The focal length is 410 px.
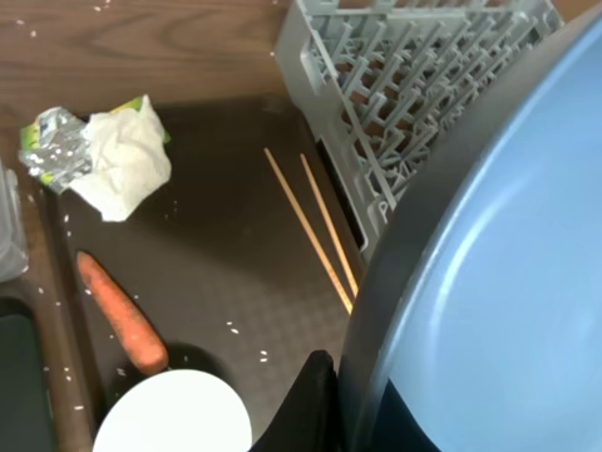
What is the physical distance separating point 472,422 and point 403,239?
0.296ft

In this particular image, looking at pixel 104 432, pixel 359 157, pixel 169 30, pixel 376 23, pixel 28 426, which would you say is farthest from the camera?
pixel 376 23

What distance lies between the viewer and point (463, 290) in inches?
4.58

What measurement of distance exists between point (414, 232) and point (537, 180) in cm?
5.9

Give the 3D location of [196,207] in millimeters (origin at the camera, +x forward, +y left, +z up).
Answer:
(460, 113, 20)

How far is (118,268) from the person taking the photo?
16.47 inches

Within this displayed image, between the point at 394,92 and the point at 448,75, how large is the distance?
114mm

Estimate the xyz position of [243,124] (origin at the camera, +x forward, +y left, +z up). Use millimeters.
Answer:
(512, 69, 124)

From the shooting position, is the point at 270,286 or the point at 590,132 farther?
the point at 270,286

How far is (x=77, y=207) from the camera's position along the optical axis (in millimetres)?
428

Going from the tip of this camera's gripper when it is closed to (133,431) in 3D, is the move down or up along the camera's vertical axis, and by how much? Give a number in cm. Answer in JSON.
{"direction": "down", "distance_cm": 13.7}

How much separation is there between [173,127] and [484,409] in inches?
17.64

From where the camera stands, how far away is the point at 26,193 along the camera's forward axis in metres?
0.420

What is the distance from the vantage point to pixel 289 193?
19.52 inches

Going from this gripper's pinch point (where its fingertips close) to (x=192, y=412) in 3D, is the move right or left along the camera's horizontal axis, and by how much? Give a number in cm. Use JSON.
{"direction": "left", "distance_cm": 10.5}

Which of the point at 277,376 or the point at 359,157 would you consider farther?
the point at 359,157

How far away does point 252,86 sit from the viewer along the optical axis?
1.781 feet

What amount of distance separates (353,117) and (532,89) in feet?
1.291

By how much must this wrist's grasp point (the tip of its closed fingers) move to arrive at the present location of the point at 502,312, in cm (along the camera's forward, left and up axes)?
(2.7, -5.4, 0.7)

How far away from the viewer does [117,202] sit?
16.86 inches

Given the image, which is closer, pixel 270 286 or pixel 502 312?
pixel 502 312

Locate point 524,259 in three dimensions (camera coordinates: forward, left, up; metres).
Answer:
(0.117, -0.068, -0.010)

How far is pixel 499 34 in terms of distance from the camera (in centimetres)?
68.3

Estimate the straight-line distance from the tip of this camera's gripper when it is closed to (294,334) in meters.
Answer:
0.356

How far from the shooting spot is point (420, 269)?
6.5 cm

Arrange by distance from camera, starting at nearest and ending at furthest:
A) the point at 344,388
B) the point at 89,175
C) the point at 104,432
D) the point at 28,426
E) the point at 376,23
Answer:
the point at 344,388 → the point at 104,432 → the point at 28,426 → the point at 89,175 → the point at 376,23

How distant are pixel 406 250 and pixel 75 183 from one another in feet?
1.342
